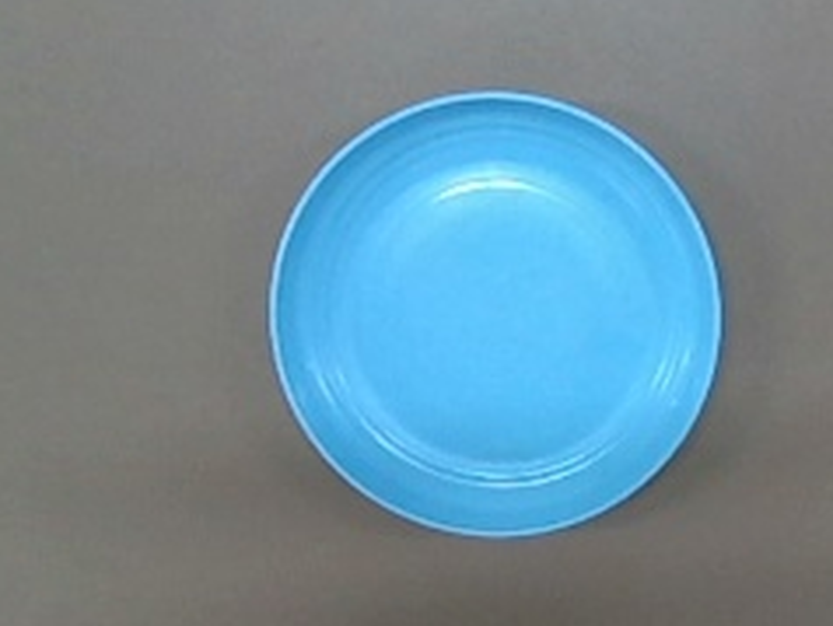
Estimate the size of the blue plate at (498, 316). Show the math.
Actual span ≈ 19.8 cm
Opposite edges: (271, 314), (722, 314)
Span in the image = 722 − 271 = 451 px
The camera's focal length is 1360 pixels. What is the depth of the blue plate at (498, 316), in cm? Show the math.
Distance = focal length × actual span / span in the image = 1360 × 19.8 / 451 = 59.7 cm
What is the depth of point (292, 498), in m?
0.633
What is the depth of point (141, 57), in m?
0.601
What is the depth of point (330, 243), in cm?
60.2
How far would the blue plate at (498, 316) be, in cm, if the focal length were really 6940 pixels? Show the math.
Distance = focal length × actual span / span in the image = 6940 × 19.8 / 451 = 304.7 cm
